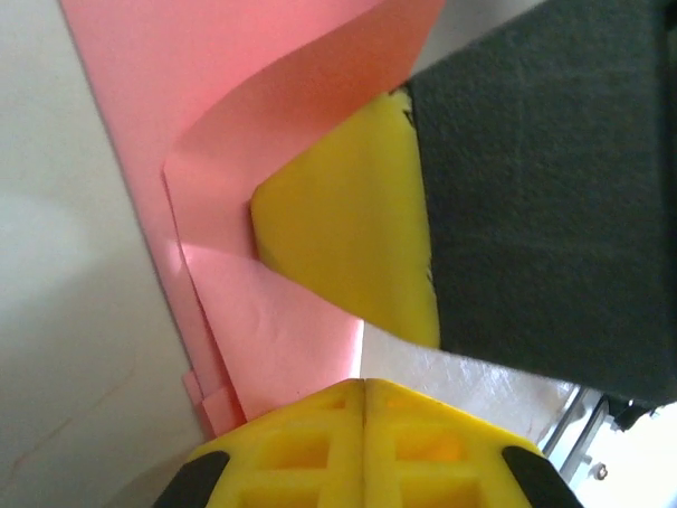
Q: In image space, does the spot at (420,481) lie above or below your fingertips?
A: below
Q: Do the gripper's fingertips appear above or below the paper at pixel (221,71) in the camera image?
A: below
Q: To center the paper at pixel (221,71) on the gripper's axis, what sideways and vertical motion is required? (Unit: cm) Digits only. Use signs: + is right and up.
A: (-2.6, 6.5)
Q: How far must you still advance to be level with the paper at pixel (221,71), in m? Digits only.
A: 0.013
